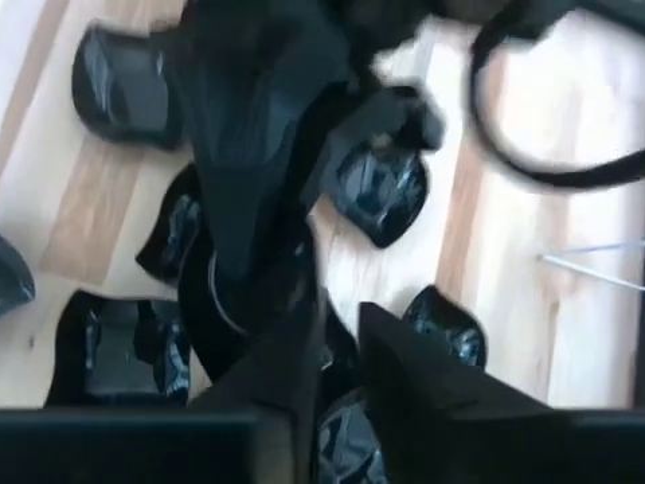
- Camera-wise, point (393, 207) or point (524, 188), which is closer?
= point (393, 207)
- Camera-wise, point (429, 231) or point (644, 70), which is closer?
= point (429, 231)
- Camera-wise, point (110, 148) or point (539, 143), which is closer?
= point (110, 148)
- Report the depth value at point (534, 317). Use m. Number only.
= 0.418
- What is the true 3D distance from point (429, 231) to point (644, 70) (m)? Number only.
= 0.333
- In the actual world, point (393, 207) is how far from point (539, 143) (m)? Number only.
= 0.195
